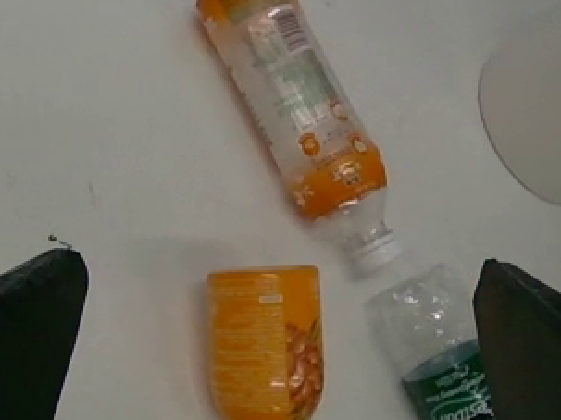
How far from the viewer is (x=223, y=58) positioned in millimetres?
484

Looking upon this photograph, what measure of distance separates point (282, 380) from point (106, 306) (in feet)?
0.353

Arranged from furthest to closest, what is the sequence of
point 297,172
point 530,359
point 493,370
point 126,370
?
point 297,172
point 126,370
point 493,370
point 530,359

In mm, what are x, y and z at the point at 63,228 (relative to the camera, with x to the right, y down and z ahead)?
(-121, 10, 411)

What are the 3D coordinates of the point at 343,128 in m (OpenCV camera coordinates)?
(0.040, -0.052, 0.458)

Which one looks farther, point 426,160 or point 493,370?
point 426,160

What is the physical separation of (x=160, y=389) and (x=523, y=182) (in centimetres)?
37.5

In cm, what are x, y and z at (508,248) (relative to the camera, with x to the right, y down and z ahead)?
(18.7, 3.2, 59.1)

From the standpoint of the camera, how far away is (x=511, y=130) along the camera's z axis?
60.6 cm

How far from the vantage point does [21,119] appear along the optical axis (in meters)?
0.420

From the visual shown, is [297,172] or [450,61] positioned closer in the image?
[297,172]

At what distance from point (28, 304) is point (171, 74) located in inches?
14.67

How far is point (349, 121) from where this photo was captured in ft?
1.517

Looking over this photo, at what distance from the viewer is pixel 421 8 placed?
63.8 centimetres

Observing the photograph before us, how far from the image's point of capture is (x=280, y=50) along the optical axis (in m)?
0.461

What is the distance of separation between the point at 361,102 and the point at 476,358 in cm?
21.6

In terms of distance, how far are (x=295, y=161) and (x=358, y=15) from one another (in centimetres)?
19.2

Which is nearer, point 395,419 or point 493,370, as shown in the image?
point 493,370

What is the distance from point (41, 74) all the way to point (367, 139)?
20.4 cm

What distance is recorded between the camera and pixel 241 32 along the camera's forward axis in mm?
463

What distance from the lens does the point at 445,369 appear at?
45.1 centimetres

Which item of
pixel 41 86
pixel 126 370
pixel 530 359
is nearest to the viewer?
pixel 530 359

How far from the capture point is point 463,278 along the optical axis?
0.554 metres
